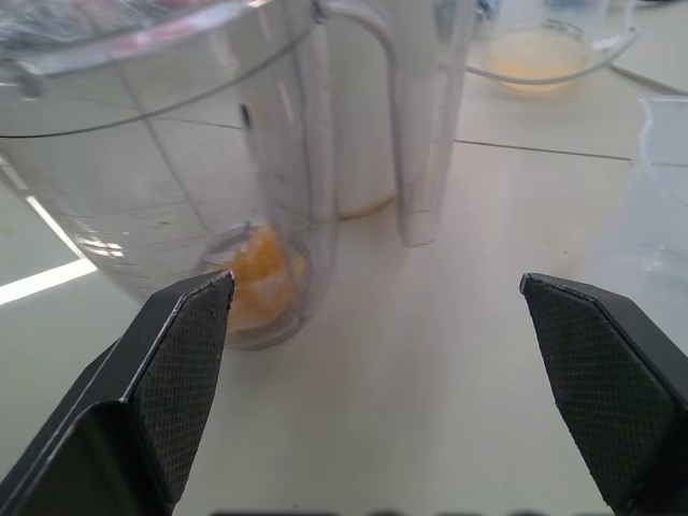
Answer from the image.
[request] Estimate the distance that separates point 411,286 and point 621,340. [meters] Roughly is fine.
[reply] 0.18m
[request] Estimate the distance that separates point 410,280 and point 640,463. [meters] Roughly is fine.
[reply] 0.19m
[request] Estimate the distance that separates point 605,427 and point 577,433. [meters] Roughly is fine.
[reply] 0.01m
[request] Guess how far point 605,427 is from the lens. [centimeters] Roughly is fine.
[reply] 7cm
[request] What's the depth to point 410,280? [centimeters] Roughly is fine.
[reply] 25cm
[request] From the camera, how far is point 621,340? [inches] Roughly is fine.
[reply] 3in
